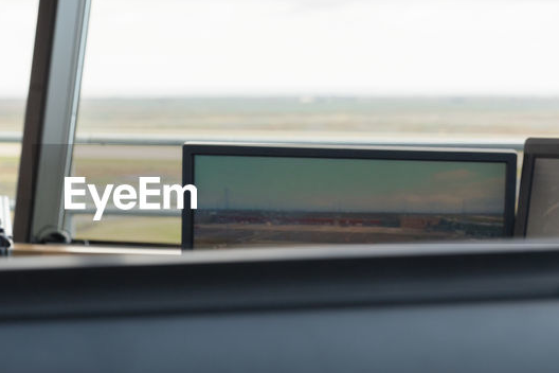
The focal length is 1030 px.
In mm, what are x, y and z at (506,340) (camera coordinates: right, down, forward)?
(110, 75, 504)

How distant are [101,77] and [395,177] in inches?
76.2

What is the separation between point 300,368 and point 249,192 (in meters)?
1.37

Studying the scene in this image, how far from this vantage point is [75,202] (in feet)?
11.5

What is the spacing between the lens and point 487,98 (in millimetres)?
4732

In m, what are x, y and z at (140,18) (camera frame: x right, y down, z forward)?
(-0.49, -0.60, 3.64)

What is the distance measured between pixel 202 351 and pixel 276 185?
4.47 feet

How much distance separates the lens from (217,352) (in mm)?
480

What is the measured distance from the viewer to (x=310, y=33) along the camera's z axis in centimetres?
428

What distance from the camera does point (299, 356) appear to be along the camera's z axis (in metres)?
0.49

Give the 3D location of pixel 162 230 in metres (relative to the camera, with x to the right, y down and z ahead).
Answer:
(-0.40, 0.15, 3.52)

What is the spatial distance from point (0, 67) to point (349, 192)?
81.3 inches

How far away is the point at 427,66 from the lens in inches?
177

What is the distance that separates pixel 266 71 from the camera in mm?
4317

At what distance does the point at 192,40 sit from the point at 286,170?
229 cm

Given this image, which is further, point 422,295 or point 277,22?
point 277,22

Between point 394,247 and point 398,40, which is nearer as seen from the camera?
point 394,247

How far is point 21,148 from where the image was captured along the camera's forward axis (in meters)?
3.42

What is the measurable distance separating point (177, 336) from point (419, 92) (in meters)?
4.10

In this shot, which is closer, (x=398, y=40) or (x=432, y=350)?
(x=432, y=350)

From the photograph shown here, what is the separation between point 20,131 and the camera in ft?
11.2
